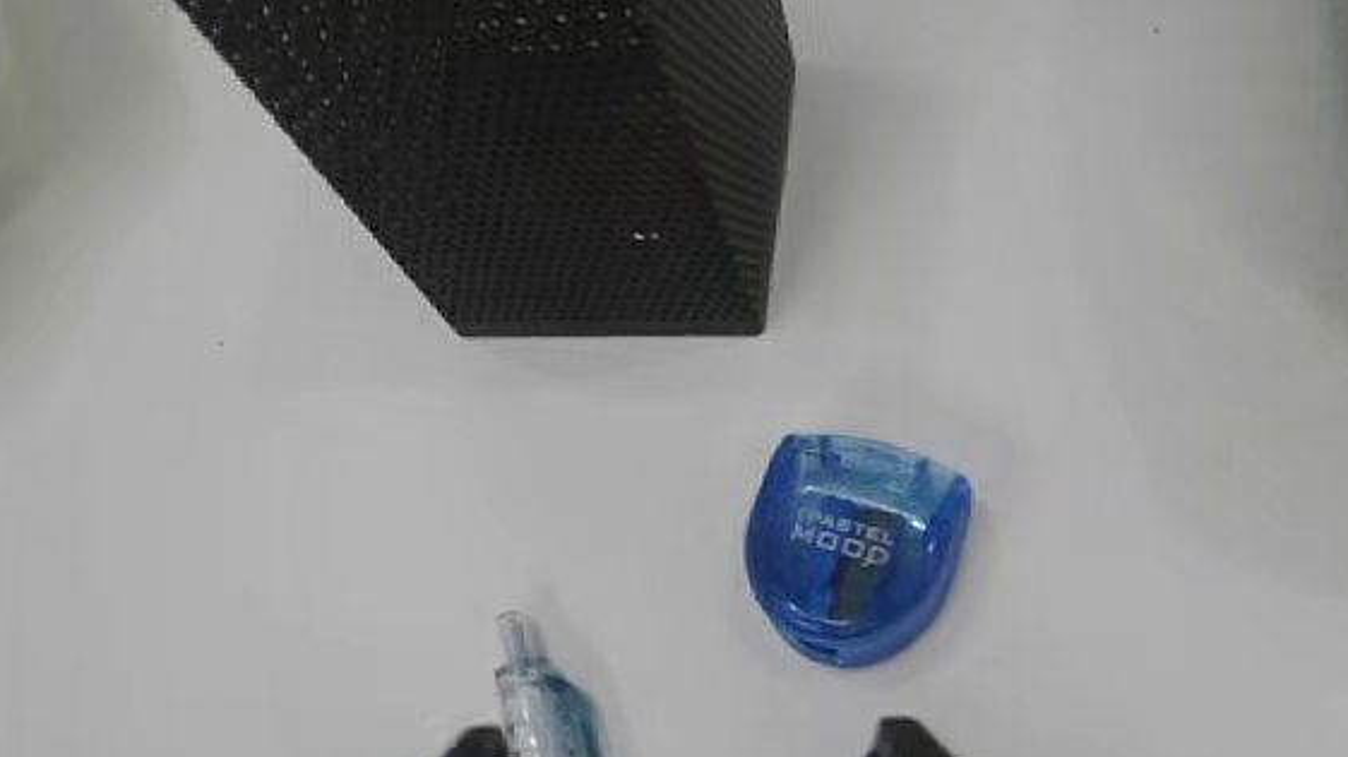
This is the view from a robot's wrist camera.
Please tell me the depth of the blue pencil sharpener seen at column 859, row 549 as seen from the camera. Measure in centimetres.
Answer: 20.8 cm
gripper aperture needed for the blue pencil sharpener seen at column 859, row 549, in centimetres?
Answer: 3.8 cm
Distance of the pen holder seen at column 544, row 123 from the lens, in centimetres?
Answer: 19.3 cm
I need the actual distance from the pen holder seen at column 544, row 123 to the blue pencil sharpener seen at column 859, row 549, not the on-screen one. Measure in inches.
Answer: 3.5 in
